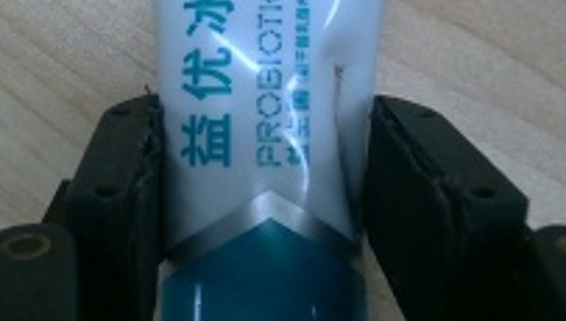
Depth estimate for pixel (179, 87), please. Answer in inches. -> Looks like 3.3 inches.
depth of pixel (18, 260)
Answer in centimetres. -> 6.2 centimetres or so.
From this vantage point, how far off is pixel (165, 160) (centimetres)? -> Somewhere near 8.7 centimetres.
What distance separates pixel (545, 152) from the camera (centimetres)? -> The depth is 11.9 centimetres.
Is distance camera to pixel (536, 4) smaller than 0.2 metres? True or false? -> true
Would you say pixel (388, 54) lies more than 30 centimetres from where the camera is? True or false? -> false
